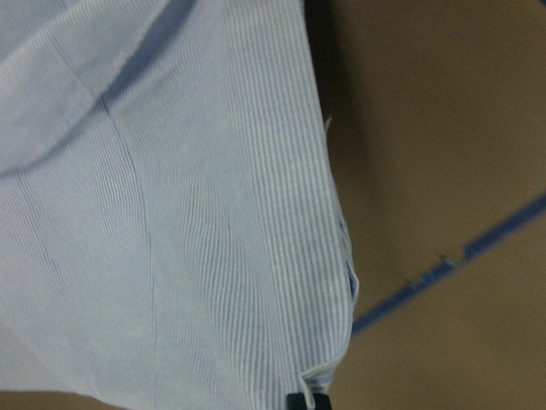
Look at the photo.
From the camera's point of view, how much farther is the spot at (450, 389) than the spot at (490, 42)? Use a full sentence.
The extra depth of the spot at (450, 389) over the spot at (490, 42) is 0.077m.
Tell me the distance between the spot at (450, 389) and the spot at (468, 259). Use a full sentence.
Going straight from the spot at (450, 389) to the spot at (468, 259) covers 0.107m.
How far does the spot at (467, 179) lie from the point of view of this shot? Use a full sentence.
Along the camera's viewing axis, the spot at (467, 179) is 0.236m out.
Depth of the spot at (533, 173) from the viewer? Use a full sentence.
The spot at (533, 173) is at a depth of 0.224m.
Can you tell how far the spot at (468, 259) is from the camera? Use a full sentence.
The camera's distance to the spot at (468, 259) comes out to 0.251m.
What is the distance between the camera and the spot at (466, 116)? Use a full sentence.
The photo places the spot at (466, 116) at a depth of 0.225m.
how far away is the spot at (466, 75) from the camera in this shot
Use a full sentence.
The spot at (466, 75) sits 0.219m from the camera.
